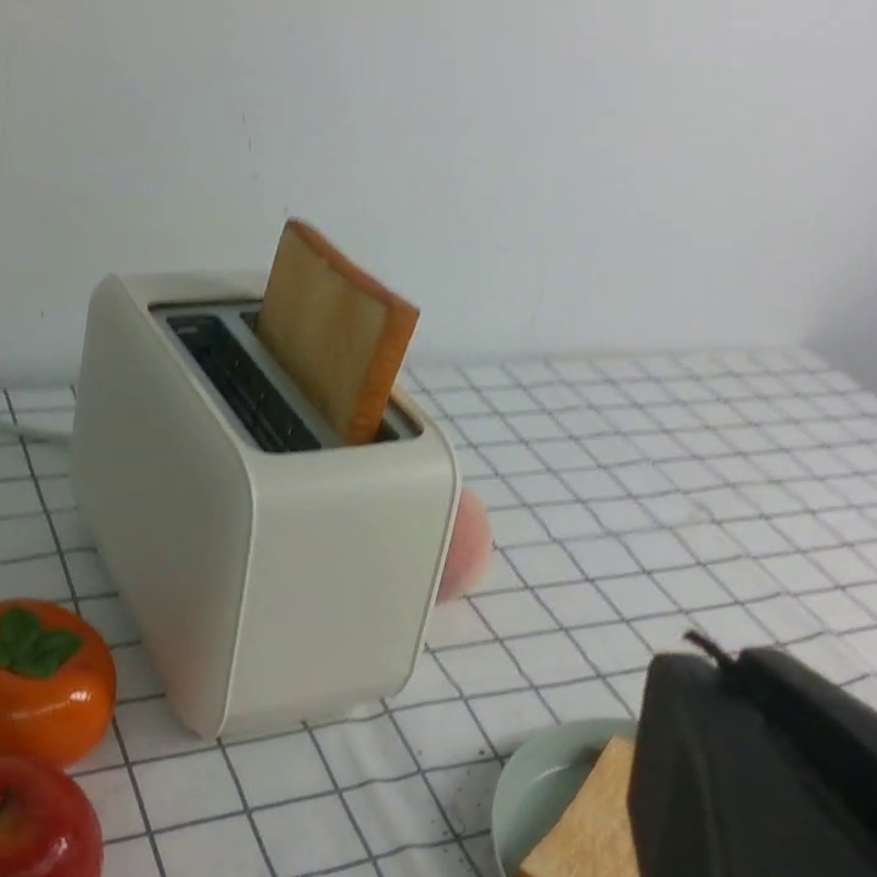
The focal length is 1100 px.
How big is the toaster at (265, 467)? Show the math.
Physical size ≈ 24.2 cm
Endpoints: (265, 274), (265, 733)
Size in pixels = 733 - 274 = 459 px
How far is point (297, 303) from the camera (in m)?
0.546
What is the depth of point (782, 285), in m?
1.036
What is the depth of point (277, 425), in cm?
50.5
